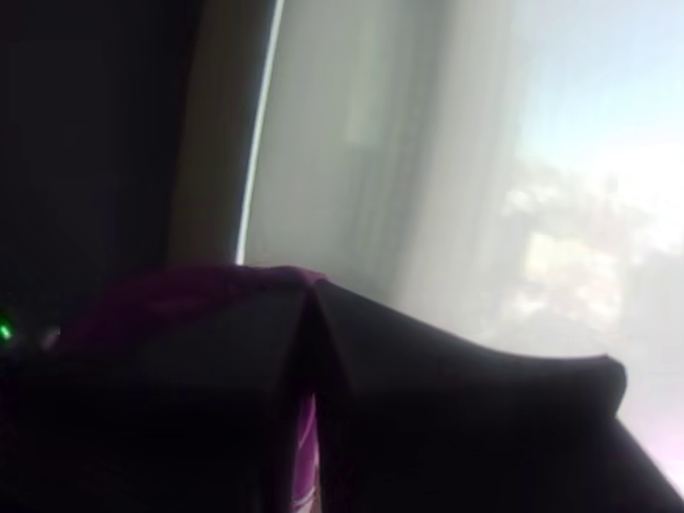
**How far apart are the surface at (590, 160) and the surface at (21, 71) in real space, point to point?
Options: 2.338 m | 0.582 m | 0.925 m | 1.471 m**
1.471 m

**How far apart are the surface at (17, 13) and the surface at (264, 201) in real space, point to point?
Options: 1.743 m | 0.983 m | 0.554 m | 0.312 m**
0.983 m

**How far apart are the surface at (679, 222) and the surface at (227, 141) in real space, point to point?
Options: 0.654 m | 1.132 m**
1.132 m

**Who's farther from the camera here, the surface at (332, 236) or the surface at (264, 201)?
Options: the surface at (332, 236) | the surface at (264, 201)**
the surface at (264, 201)

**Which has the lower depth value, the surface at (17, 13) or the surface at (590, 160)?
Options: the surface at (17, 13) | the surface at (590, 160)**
the surface at (590, 160)

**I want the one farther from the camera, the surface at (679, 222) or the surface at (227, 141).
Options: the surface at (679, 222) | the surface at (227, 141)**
the surface at (227, 141)

